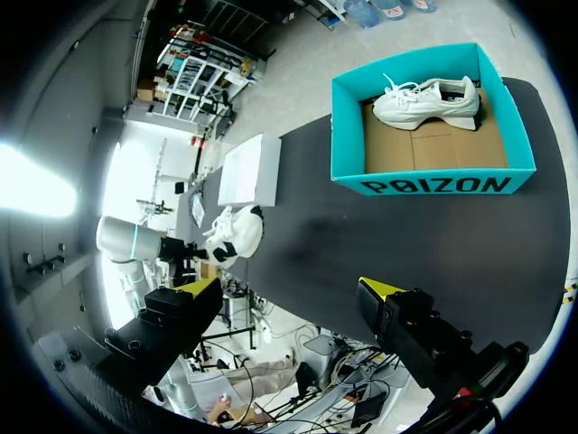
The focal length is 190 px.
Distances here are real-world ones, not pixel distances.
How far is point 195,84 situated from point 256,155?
3.885 meters

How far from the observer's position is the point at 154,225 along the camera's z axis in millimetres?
3423

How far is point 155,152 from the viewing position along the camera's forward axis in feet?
11.908

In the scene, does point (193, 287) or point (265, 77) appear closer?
point (193, 287)

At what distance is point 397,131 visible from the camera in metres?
0.407

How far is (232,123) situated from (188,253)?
3.543 m

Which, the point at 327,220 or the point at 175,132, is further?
the point at 175,132

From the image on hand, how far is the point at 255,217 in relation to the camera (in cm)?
46.0

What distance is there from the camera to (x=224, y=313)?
1.967 meters

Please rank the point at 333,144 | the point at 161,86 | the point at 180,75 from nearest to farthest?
the point at 333,144, the point at 180,75, the point at 161,86

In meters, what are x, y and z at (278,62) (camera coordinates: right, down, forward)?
(-0.201, -2.496, 2.453)

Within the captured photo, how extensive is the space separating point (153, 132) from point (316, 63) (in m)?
4.169

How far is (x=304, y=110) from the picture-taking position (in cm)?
186.9

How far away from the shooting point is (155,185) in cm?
333.9

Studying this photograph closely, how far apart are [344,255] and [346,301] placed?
133 mm

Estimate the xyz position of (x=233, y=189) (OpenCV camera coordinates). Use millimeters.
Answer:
(-319, -134, 1030)

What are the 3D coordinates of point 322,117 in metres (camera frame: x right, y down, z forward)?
(0.114, -0.340, 0.617)

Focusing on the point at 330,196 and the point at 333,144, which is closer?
the point at 333,144

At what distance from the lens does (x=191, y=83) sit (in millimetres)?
2776

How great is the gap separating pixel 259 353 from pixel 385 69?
9.252ft

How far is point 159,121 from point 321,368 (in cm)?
567.9

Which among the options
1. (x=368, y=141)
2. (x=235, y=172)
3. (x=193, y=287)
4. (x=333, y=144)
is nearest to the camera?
(x=193, y=287)

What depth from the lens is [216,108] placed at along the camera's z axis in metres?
3.379
